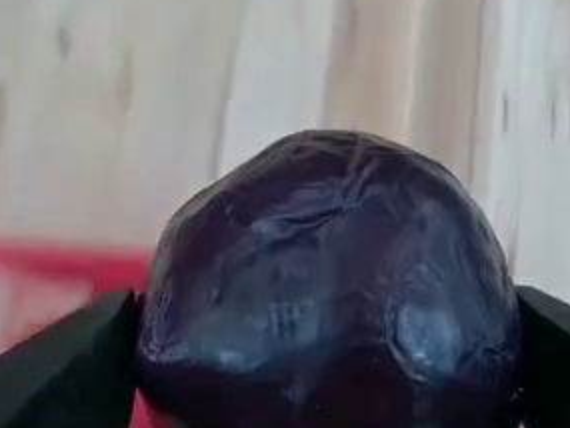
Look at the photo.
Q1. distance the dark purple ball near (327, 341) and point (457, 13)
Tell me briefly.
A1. About 28.6 cm.

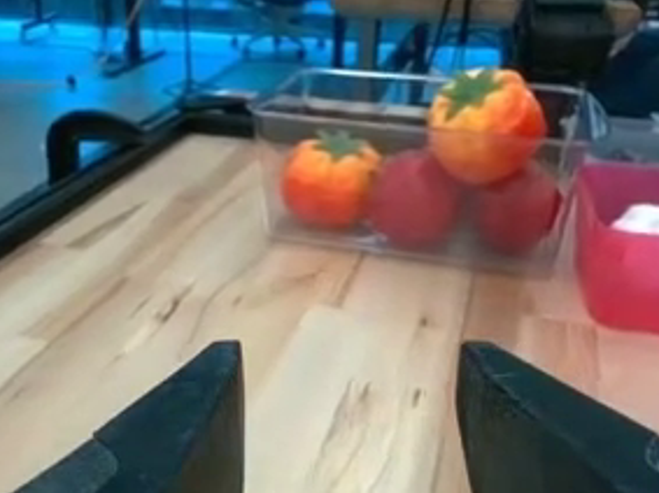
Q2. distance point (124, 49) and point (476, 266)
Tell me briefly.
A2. About 478.5 cm.

